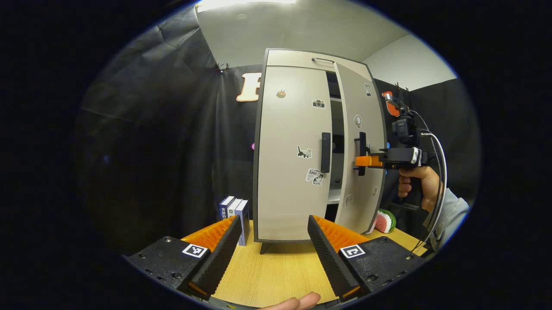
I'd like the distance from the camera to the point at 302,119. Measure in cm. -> 45.4
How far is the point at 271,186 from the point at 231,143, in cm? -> 59.8
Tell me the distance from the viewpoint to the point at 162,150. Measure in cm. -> 43.1
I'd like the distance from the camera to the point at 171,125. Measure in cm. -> 46.9
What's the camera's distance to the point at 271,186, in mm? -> 459
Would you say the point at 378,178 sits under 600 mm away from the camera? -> Yep.
